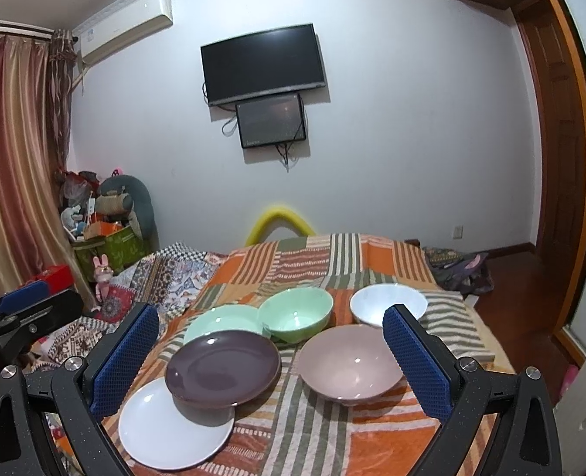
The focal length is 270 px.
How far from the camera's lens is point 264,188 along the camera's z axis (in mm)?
1684

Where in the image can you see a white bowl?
(385, 301)

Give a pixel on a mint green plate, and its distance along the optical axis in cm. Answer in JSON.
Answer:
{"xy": [220, 321], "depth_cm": 56.2}

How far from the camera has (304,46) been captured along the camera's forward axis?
1.308 m

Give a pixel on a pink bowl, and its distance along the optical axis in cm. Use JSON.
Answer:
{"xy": [348, 364], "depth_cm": 38.8}

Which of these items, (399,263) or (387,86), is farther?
(387,86)

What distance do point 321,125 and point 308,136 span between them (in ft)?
0.355

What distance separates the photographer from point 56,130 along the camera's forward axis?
1.372 metres

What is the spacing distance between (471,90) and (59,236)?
9.797 feet

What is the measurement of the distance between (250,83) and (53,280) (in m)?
1.484

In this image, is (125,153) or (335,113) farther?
(125,153)

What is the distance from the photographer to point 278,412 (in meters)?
0.321

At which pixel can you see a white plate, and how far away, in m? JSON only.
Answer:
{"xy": [168, 432], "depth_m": 0.294}

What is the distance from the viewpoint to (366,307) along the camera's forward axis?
19.50 inches

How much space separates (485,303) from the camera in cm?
129.2

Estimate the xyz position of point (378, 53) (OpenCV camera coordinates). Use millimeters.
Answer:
(564, -1140, 1341)

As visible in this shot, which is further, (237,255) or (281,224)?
(281,224)

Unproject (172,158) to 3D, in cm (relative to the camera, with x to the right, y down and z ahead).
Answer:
(-81.7, -54.7, 165.1)

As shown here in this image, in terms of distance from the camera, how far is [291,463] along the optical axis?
0.813ft

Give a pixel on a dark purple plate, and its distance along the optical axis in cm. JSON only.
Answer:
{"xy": [222, 366], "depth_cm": 41.0}

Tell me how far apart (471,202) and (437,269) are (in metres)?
0.633

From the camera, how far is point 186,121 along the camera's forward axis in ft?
5.135

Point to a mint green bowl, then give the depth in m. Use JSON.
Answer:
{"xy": [296, 312], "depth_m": 0.536}
